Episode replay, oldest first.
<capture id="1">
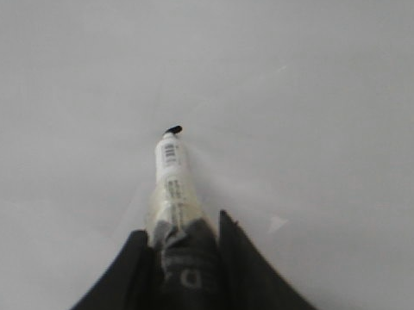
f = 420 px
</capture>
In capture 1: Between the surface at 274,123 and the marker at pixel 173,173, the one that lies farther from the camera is the surface at 274,123.
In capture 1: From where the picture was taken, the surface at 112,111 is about 22.9 centimetres away.
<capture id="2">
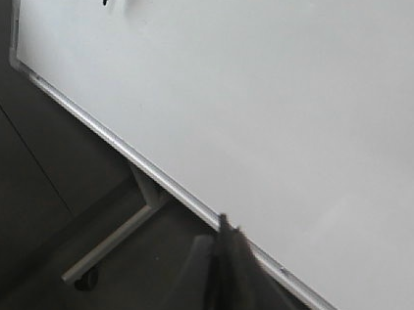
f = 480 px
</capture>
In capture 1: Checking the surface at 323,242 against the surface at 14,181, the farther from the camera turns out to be the surface at 14,181.
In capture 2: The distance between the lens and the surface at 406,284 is 38.6 centimetres.
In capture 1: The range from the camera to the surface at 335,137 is 19.9 centimetres.
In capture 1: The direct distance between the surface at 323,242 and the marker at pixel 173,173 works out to 9.6 centimetres.
